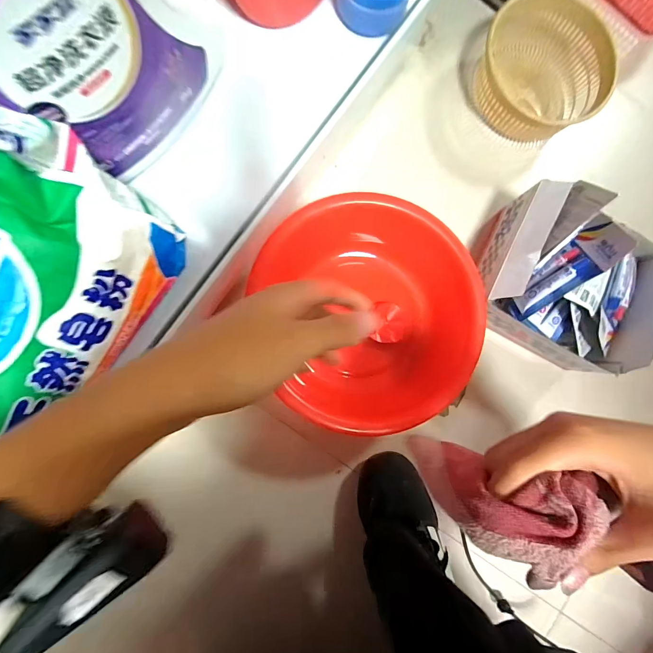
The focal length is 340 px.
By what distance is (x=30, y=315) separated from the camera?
255 millimetres

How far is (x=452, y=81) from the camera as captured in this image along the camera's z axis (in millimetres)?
594

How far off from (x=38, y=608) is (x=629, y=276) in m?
0.663

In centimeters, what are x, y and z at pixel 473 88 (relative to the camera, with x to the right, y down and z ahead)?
(25.0, -40.0, 58.2)

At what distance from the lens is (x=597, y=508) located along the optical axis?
18.5 cm

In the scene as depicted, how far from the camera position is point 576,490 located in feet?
0.613

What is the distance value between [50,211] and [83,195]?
0.079 feet

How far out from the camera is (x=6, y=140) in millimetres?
202

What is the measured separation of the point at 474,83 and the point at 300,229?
1.399 ft

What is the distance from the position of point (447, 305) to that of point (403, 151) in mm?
281

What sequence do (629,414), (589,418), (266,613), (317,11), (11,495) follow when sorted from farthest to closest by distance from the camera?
1. (629,414)
2. (266,613)
3. (317,11)
4. (589,418)
5. (11,495)

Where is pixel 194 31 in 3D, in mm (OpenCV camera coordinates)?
(-125, -282, 344)

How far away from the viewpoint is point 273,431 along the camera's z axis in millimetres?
532

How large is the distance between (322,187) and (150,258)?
0.352 meters

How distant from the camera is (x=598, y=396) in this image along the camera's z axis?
827 mm

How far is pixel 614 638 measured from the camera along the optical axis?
0.536 meters

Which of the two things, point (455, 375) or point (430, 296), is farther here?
point (430, 296)

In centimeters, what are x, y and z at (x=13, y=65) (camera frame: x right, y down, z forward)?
(-18.6, -15.5, 21.9)

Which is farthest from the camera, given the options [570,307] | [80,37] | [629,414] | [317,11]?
[629,414]

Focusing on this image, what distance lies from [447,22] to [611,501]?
0.753 meters

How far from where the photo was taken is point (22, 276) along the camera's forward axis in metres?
0.243

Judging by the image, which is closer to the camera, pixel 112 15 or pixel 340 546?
pixel 112 15
